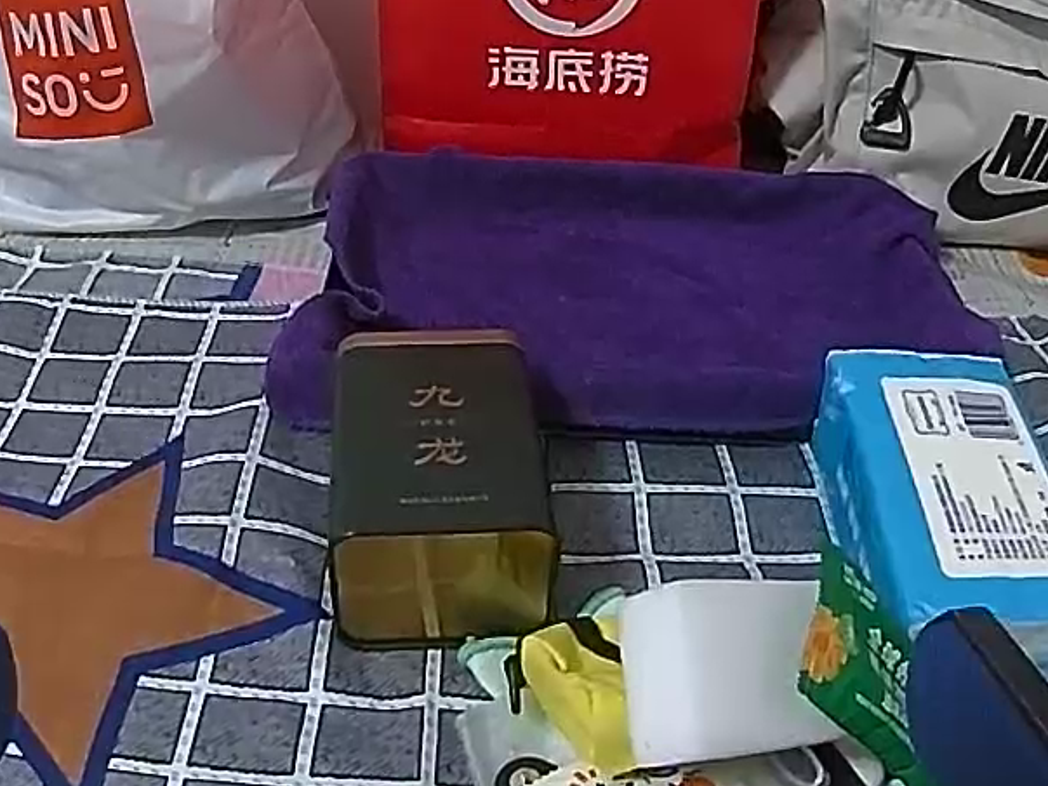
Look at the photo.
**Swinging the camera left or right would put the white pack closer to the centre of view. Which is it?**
right

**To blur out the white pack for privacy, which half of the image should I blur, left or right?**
right

